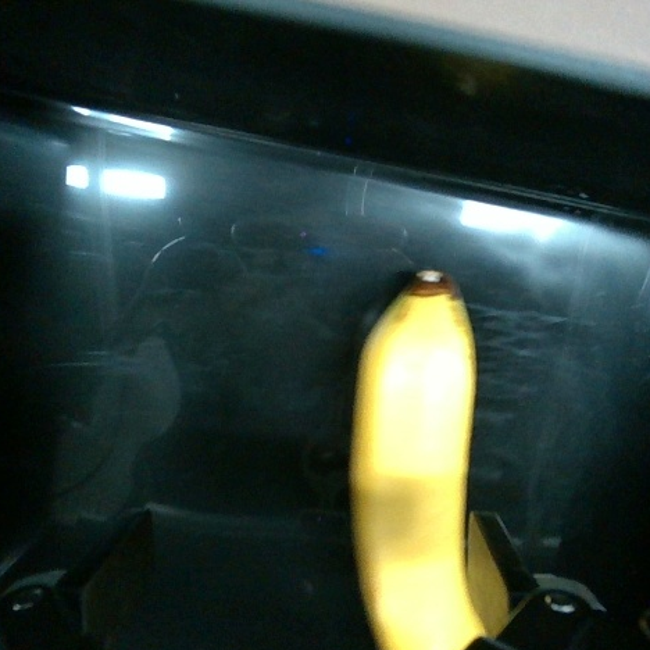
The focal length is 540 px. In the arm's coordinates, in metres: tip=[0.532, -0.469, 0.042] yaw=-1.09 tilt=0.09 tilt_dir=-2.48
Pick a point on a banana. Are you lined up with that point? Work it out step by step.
Banana: pixel (415, 457)
Spot straight below the gripper: (315, 482)
Error right in the picture ≈ 0.033 m
Error up in the picture ≈ 0.026 m
Picture right, in the arm's axes = (cos(yaw), sin(yaw)) = (cos(-1.09), sin(-1.09)) = (0.462, -0.887)
Picture up, in the arm's axes = (-sin(yaw), cos(yaw)) = (0.887, 0.462)
Move = error right × picture right + error up × picture up = 0.033 × (0.462, -0.887) + 0.026 × (0.887, 0.462) = (0.038, -0.017) m
New position = tip + move = (0.532, -0.469) + (0.038, -0.017) = (0.570, -0.486) m
Length of the move = √(0.038² + (-0.017)²) = 0.042 m
Lined up (within 0.02 m)? 0.042 ≥ 0.02, so no
